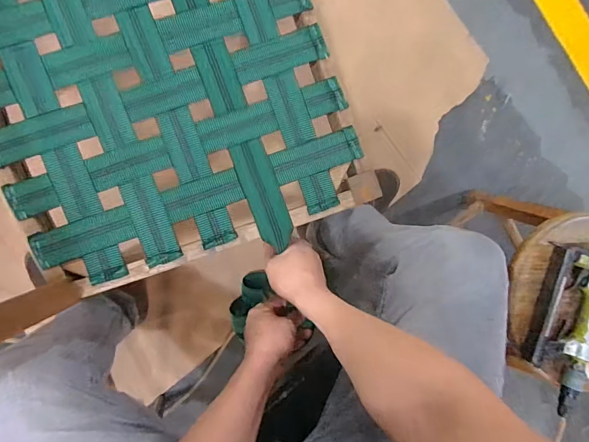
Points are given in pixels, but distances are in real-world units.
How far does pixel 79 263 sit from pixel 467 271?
1.642 ft

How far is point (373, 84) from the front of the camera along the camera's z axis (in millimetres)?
1023

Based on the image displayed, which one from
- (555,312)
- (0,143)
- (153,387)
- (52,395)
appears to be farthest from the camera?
(153,387)

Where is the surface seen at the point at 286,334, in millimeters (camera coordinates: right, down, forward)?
(-10, 154, 558)

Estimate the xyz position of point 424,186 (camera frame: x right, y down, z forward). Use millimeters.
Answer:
(351, -94, 1105)

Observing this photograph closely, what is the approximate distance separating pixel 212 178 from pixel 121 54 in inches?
7.50

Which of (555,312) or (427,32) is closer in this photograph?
(555,312)

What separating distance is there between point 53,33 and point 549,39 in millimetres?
1128

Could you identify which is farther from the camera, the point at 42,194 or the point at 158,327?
the point at 158,327

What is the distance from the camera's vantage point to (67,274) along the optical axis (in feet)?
1.76

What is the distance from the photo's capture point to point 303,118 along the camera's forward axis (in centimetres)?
56.0

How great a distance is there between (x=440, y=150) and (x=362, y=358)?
0.80m

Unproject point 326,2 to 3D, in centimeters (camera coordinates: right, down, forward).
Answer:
(7.7, -53.1, 99.9)

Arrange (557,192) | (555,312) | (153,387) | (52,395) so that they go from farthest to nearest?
(557,192) > (153,387) > (555,312) > (52,395)

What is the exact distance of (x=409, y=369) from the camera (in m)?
0.39

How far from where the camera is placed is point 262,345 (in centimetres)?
52.7

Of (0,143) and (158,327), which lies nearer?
(0,143)

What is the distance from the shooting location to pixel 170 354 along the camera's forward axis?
3.222ft

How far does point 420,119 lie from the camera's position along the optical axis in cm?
101.4

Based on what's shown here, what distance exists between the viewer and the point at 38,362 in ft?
1.59

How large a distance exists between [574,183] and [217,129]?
102.4cm

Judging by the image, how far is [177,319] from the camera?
0.98 metres

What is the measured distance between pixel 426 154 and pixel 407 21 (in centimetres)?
33.0
